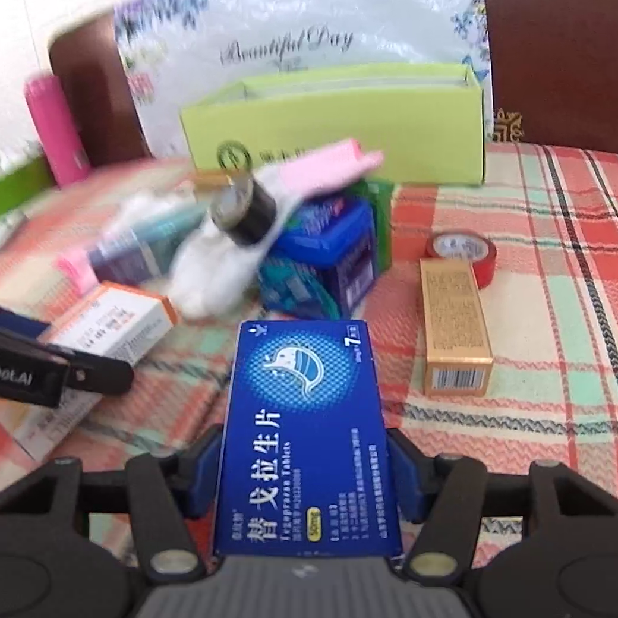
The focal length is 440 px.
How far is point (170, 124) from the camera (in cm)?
57.0
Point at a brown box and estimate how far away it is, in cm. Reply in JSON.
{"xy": [455, 327], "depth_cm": 19.9}
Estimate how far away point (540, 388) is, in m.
0.19
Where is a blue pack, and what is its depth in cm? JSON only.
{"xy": [306, 486], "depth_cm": 11.1}
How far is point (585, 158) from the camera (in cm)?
37.3
